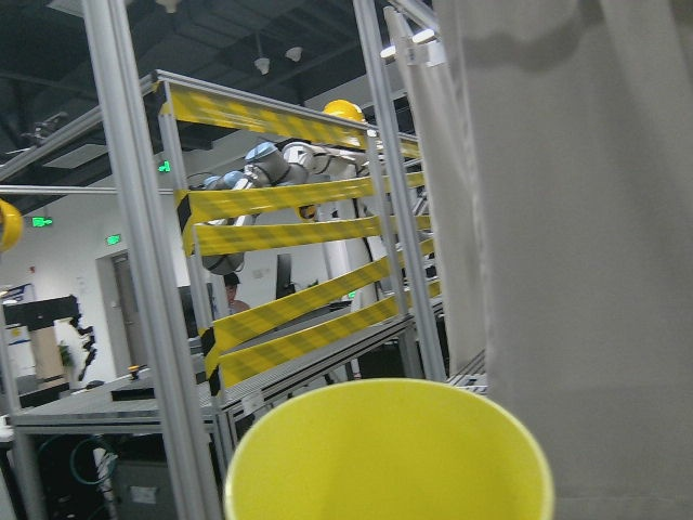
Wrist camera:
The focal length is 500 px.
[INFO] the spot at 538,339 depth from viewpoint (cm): 90
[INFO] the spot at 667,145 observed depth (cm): 72
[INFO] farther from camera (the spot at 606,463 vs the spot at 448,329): spot at 448,329
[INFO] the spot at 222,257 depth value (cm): 186
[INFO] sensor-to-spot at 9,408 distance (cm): 201
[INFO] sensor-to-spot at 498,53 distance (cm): 90
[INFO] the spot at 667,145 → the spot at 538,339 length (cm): 37
